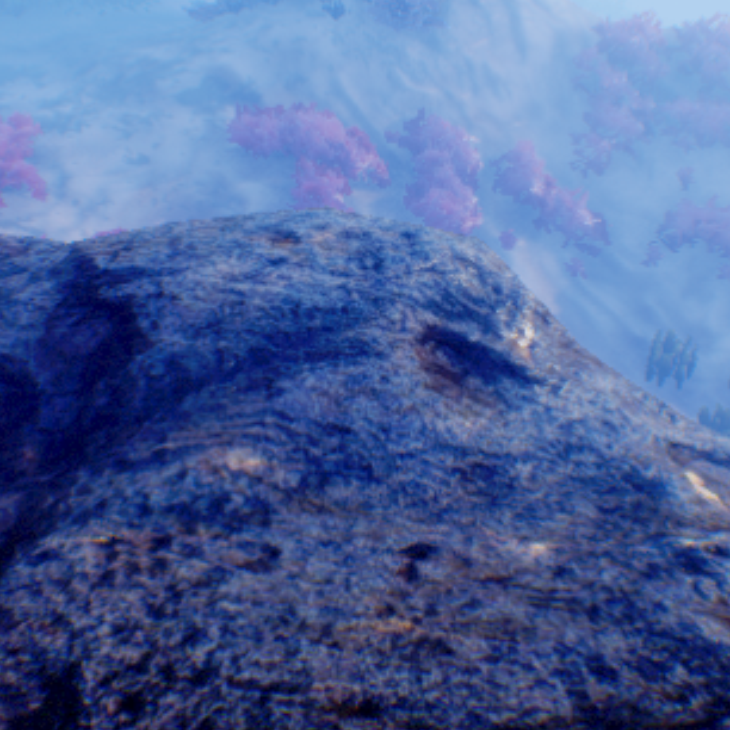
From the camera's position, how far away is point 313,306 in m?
4.20

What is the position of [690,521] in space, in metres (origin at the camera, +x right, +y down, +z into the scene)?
(1.50, 0.69, 3.60)

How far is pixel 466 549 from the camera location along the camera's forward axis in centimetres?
324

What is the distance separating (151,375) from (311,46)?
12.5 metres

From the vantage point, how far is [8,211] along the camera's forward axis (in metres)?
10.8

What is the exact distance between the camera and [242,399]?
156 inches

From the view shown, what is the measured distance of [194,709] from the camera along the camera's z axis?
89.8 inches

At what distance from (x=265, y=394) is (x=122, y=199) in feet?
29.7

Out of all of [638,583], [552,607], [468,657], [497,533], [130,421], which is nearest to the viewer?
[468,657]

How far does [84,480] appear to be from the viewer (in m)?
3.56

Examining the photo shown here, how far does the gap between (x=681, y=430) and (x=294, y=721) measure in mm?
3327

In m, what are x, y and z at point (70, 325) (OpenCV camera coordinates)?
(-1.56, -0.24, 4.13)

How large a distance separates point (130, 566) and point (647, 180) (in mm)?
15042

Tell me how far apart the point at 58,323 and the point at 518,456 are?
251 centimetres

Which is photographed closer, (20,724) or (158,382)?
(20,724)

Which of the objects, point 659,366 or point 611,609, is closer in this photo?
point 611,609

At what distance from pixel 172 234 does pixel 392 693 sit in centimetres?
308

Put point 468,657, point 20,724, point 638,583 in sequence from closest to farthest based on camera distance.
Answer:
point 20,724
point 468,657
point 638,583

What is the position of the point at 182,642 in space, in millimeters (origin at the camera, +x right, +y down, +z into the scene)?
(-563, 839, 2560)

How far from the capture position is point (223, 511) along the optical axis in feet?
11.0

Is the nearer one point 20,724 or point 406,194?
point 20,724

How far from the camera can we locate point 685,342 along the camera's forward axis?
44.3 feet

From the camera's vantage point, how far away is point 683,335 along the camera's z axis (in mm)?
12952
